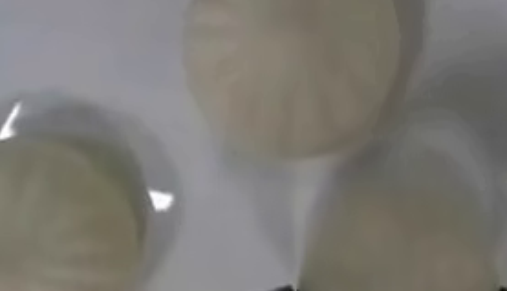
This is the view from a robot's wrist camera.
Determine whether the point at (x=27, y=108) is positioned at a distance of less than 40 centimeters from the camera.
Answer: yep
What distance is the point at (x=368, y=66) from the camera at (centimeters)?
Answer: 22.6 centimeters
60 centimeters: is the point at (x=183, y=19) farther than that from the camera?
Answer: nope
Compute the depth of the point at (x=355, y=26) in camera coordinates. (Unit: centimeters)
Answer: 22.5 centimeters
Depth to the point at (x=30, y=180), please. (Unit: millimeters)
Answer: 235 millimeters
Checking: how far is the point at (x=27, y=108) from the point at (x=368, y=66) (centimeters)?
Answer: 13.0 centimeters
